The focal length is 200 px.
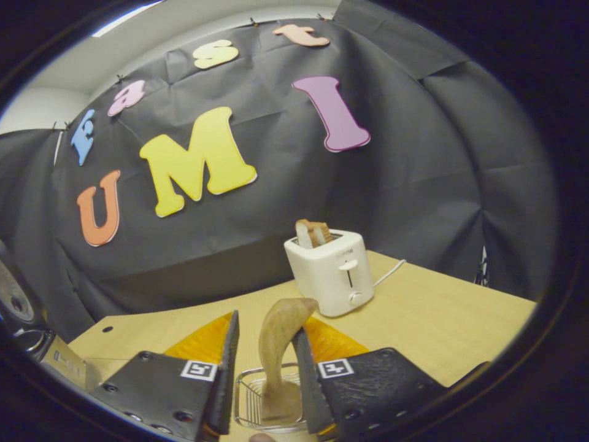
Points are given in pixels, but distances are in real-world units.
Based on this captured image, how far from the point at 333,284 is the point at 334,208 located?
0.286 meters

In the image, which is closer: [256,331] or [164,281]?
[256,331]

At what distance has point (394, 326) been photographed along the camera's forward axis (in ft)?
0.905

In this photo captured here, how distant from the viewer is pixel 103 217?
21.00 inches

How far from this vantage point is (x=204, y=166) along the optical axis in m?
0.541

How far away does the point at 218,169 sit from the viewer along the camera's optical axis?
1.772ft

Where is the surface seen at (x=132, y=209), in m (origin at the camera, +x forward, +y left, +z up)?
(0.541, 0.561, 0.065)

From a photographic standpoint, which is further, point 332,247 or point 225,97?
point 225,97

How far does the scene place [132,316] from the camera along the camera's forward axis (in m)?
0.517

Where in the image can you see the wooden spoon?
[278, 344]

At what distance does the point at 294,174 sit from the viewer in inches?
21.37

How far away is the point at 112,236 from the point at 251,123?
0.686 metres

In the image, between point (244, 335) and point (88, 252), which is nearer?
point (244, 335)

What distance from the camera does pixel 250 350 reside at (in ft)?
0.992

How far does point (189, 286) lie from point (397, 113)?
97.4 cm

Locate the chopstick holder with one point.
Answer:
(252, 405)

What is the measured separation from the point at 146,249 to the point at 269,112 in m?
0.644

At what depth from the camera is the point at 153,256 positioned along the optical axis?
21.50 inches

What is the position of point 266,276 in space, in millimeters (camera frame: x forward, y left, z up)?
(594, 82, -192)
